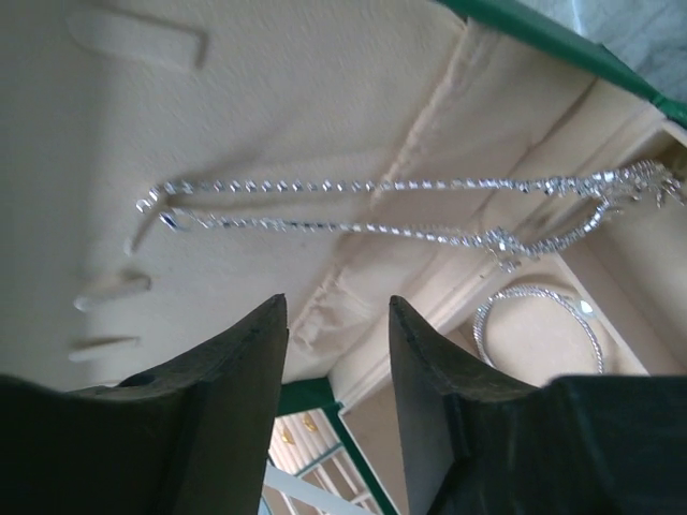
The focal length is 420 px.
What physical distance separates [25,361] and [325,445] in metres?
0.27

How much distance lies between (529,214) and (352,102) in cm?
8.4

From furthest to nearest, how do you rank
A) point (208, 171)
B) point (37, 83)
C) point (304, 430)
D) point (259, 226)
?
point (304, 430) > point (259, 226) > point (208, 171) > point (37, 83)

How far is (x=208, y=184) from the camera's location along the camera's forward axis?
0.11 m

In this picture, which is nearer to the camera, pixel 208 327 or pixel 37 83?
pixel 37 83

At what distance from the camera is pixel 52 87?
0.08 meters

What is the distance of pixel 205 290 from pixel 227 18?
0.314ft

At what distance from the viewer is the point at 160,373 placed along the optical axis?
0.08 meters

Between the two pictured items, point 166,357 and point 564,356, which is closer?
point 166,357

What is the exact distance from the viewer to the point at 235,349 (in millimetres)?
95

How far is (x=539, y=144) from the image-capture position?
15.1 cm

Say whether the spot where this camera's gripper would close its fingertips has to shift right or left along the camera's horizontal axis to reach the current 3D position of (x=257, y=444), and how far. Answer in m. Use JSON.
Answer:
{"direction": "left", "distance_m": 0.018}

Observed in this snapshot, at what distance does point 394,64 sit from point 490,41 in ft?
0.09

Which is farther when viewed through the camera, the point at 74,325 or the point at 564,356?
the point at 564,356

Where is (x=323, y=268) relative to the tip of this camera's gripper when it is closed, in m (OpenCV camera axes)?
(-0.006, -0.013, 0.024)

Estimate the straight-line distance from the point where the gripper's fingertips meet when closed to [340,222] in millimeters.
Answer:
30

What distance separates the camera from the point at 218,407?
7.4 centimetres

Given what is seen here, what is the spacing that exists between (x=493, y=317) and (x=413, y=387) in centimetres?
17.0

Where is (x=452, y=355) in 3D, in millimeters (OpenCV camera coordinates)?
(22, 22, 92)

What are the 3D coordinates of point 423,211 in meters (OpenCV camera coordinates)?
(0.028, -0.017, 0.162)

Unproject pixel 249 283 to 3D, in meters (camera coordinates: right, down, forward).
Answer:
(-0.039, 0.011, 0.161)

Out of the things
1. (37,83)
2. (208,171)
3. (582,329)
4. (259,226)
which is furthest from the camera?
(582,329)

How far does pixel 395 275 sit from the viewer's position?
0.19m

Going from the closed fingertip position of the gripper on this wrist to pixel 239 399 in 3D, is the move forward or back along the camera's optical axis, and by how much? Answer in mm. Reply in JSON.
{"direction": "back", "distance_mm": 62}

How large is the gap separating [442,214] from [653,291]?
10.1 cm

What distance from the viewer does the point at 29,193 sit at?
9.6cm

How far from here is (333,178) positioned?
0.13 metres
